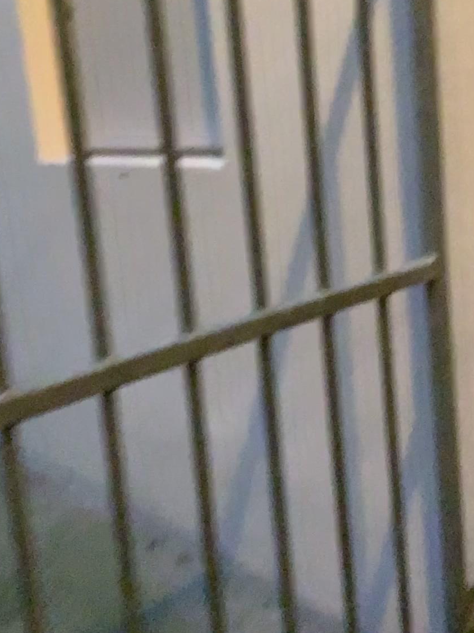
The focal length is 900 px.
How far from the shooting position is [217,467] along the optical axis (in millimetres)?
2020

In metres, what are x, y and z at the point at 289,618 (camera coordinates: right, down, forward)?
(0.10, 0.58, 1.82)

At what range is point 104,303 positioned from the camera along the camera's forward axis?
2.39m

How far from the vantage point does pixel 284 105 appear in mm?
1791

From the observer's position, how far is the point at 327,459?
193cm

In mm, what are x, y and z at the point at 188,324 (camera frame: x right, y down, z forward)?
(-119, 17, 2232)

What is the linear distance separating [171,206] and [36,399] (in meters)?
1.18

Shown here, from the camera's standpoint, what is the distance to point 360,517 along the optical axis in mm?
1823

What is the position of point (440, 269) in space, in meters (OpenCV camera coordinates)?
(0.36, -0.08, 1.57)

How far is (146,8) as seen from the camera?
1.13 metres

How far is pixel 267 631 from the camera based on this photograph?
1.94 m

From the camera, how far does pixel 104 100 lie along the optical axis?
2397mm

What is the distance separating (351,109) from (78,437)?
4.59 ft

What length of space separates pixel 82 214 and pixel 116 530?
1.34 feet

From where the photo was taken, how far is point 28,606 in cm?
168
